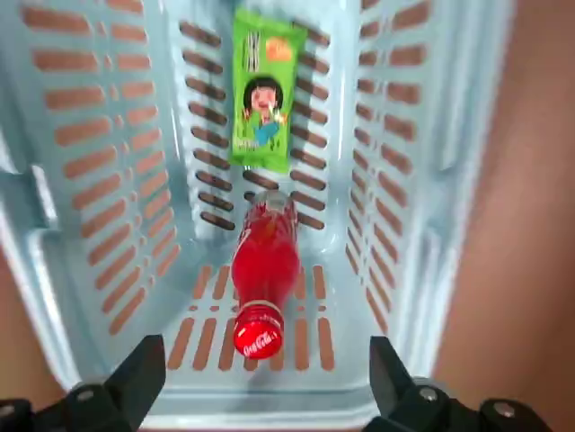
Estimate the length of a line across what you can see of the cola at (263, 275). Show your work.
Real span ≈ 4.6 cm
Edges: (231, 268), (294, 282)
Span in the image = √((294 − 231)² + (282 − 268)²) = 65 px
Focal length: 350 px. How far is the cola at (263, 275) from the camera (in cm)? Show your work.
Distance from the camera = focal length × real span ÷ span in the image = 350 × 4.6 ÷ 65 = 24.8 cm
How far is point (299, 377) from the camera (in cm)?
24.8
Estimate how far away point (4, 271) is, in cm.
40.3
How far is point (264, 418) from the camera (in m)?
0.227
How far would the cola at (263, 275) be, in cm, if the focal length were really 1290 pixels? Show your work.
Distance from the camera = focal length × real span ÷ span in the image = 1290 × 4.6 ÷ 65 = 91.3 cm
